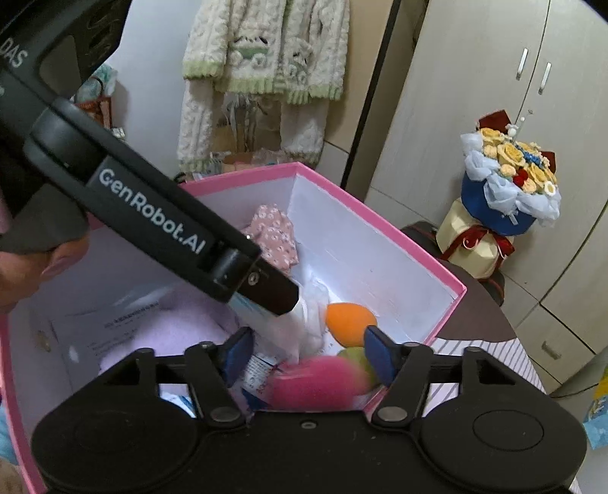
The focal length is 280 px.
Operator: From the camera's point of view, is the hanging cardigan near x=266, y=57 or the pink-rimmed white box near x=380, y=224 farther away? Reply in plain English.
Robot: Ranking the pink-rimmed white box near x=380, y=224 and the hanging cardigan near x=266, y=57 by depth, the farther comes out as the hanging cardigan.
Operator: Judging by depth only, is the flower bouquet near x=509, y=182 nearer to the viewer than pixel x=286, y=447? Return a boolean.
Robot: False
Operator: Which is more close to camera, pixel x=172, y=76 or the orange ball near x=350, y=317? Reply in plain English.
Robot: Of pixel x=172, y=76 and the orange ball near x=350, y=317, the one in front from the camera's view is the orange ball near x=350, y=317.
